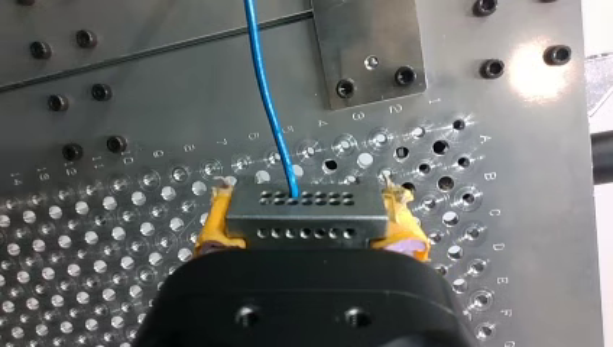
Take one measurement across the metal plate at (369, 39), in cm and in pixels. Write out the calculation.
Physical size ≈ 5.4 cm
Opposite edges: (321, 55), (420, 41)
Size in pixels = √((420 - 321)² + (55 - 41)²) = 100 px
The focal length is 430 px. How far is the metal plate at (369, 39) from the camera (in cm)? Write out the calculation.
Depth = focal length · physical size / size in pixels = 430 · 5.4 / 100 = 23.2 cm
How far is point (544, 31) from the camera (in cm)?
22.9
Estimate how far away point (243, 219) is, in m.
0.115
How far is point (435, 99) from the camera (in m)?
0.247
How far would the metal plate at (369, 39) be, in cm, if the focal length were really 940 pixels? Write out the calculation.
Depth = focal length · physical size / size in pixels = 940 · 5.4 / 100 = 50.8 cm
